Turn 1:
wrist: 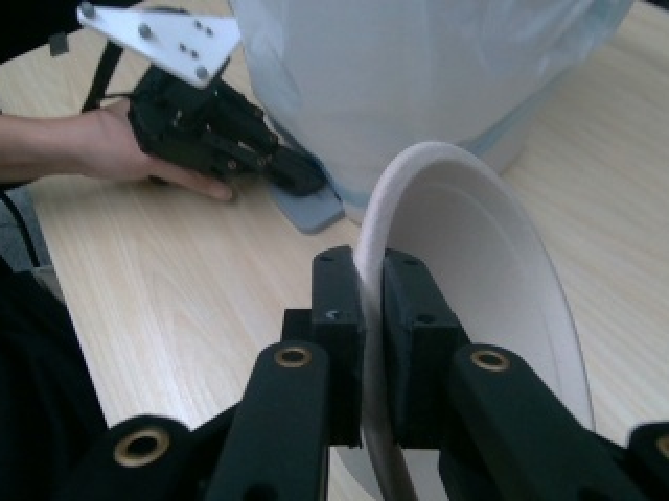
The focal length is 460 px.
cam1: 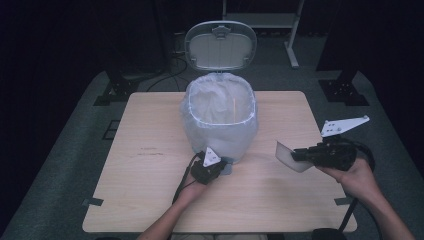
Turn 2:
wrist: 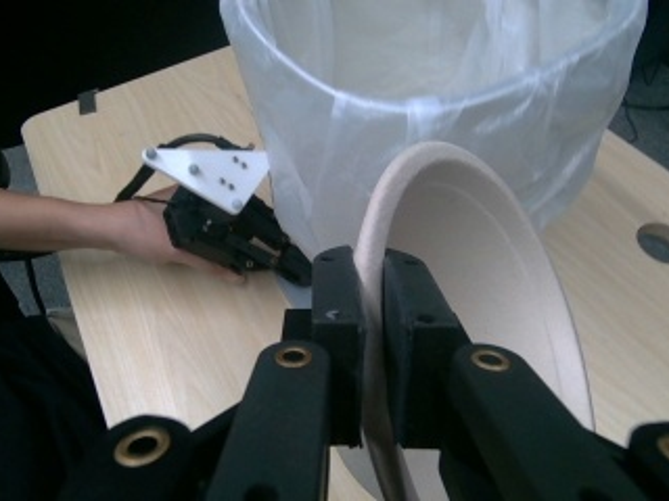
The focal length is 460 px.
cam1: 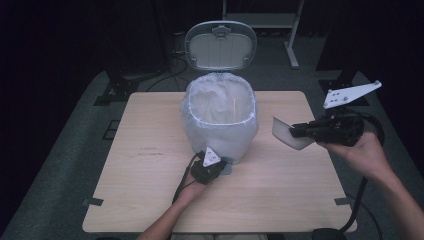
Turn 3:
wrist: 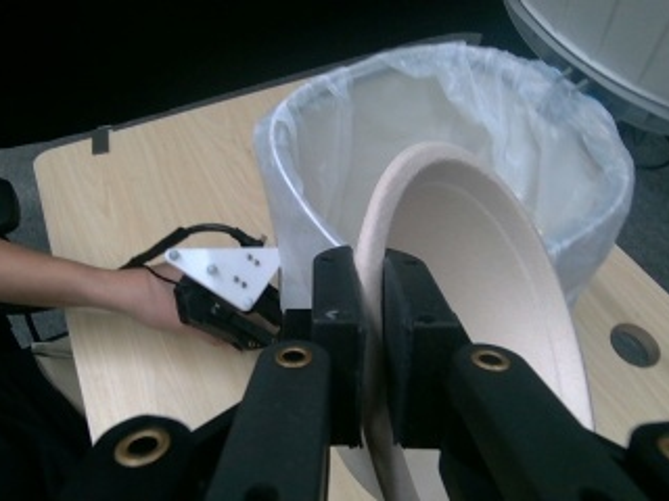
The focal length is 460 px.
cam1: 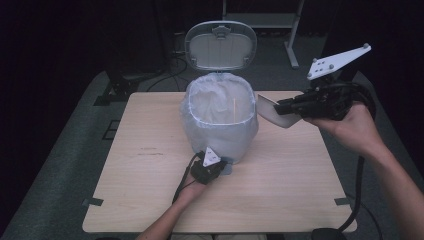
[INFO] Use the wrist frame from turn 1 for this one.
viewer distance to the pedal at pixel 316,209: 35 cm.
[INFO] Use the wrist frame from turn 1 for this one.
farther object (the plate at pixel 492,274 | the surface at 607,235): The surface at 607,235.
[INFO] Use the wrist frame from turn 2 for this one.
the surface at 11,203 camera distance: 36 cm.
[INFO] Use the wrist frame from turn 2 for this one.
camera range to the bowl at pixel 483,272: 21 cm.
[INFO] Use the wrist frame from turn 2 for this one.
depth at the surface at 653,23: 152 cm.
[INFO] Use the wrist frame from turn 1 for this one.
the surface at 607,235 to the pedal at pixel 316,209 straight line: 21 cm.
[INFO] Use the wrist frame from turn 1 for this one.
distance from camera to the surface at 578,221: 33 cm.
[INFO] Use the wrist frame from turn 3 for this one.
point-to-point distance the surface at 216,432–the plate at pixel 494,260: 17 cm.
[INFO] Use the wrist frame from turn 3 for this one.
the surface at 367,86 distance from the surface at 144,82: 116 cm.
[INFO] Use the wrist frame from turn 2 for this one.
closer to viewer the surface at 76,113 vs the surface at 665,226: The surface at 665,226.
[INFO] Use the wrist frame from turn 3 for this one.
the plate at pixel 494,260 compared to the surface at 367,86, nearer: The plate at pixel 494,260.
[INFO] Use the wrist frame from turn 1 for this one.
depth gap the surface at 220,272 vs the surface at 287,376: 27 cm.
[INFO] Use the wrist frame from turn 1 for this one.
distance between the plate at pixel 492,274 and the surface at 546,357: 4 cm.
